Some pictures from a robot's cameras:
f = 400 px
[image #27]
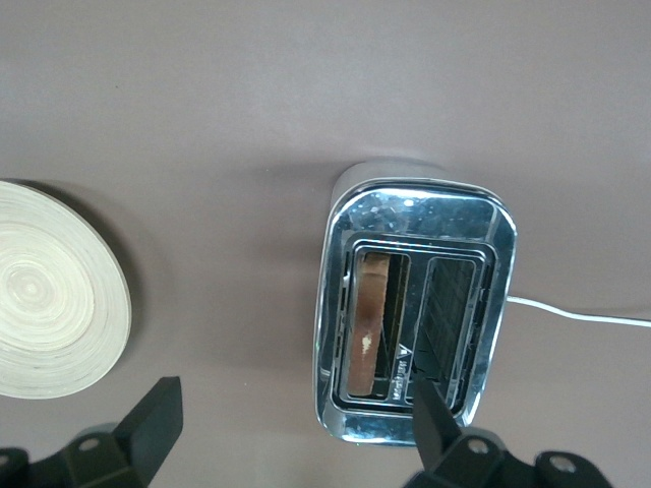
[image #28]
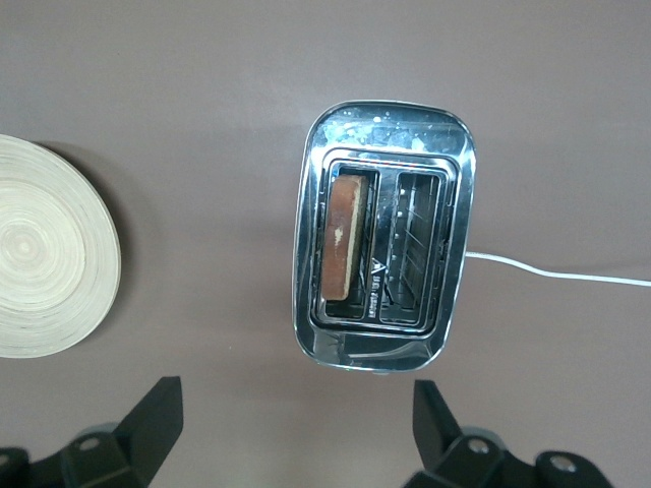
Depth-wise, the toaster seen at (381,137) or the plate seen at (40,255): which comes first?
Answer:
the toaster
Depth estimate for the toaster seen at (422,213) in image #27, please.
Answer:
30.0 cm
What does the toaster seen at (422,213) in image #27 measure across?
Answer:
15.6 cm
